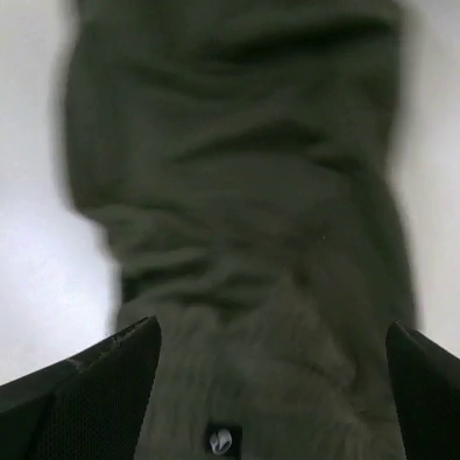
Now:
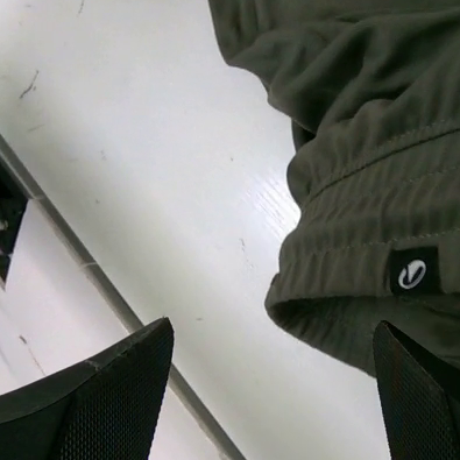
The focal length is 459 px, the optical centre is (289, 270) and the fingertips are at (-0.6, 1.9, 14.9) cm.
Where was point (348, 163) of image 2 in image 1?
[177, 340]
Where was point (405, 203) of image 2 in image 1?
[224, 392]
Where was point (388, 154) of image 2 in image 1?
[215, 352]
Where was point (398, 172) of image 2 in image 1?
[221, 368]
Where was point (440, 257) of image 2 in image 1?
[243, 438]
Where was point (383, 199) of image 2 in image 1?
[208, 383]
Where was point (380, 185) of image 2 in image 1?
[205, 372]
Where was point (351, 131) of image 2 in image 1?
[186, 321]
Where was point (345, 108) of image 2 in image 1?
[182, 294]
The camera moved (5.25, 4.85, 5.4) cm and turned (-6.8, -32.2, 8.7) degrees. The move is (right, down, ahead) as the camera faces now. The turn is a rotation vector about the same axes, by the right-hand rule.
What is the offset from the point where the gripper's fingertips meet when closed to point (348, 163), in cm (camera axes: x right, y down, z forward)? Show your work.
Match in image 1: (177, 340)
Lens distortion: small
With the camera's turn undone = (177, 340) rotated by (6.8, 32.2, -8.7) degrees = (450, 281)
Parallax in y = 281 - 163 = 118 px
Pixels from centre = 281 - 270 = 11 px
Depth = (focal length · move down - pixels from centre · move ahead) / parallax = (459 · 4.85 - 11 · 5.4) / 118 = (2226.15 - 59.4) / 118 = 2166.75 / 118 = 18.4 cm
Right of the camera = (x - centre x) · depth / focal length = (348 - 289) · 18.4 / 459 = 2.4 cm
Down from the camera = (y - centre y) · depth / focal length = (163 - 270) · 18.4 / 459 = -4.3 cm
Offset = (right, down, depth) - fingertips = (2.4, -4.3, 18.4) - (-0.6, 1.9, 14.9) = (3.0, -6.2, 3.5) cm
Is that point where the fingertips would close? no
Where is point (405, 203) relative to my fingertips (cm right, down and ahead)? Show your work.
Match in image 1: (224, 392)
Lens distortion: small
With the camera's turn undone = (224, 392) rotated by (6.8, 32.2, -8.7) degrees = (510, 331)
Parallax in y = 331 - 203 = 128 px
Pixels from centre = 331 - 270 = 61 px
Depth = (focal length · move down - pixels from centre · move ahead) / parallax = (459 · 4.85 - 61 · 5.4) / 128 = (2226.15 - 329.4) / 128 = 1896.75 / 128 = 14.8 cm
Right of the camera = (x - centre x) · depth / focal length = (405 - 289) · 14.8 / 459 = 3.7 cm
Down from the camera = (y - centre y) · depth / focal length = (203 - 270) · 14.8 / 459 = -2.2 cm
Offset = (right, down, depth) - fingertips = (3.7, -2.2, 14.8) - (-0.6, 1.9, 14.9) = (4.3, -4.1, -0.1) cm
Is that point where the fingertips would close? no
